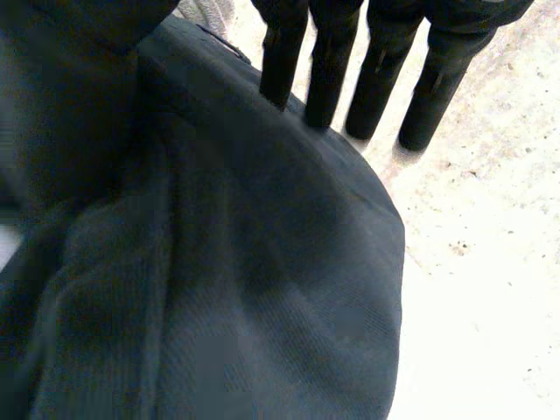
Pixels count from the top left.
Prompt: Please tell me whether point (376,136) or point (496,352) is farther from the camera.
A) point (496,352) B) point (376,136)
Response: B

Prompt: Please tell me whether point (385,166) or point (556,168) is farther from the camera.
A) point (385,166) B) point (556,168)
Response: A

Prompt: How far does point (541,367) lie from the point of view of this shot?
A) 19.4 inches B) 74.6 inches C) 146.5 inches D) 38.0 inches
Response: A

Prompt: how far apart point (557,188) and point (496,352)
A) 10.2 inches B) 21.3 inches
Response: A

Prompt: How far into the scene is point (486,94), counting from the camera?
A) 6.3 inches B) 39.7 inches C) 21.5 inches D) 11.6 inches
Response: C

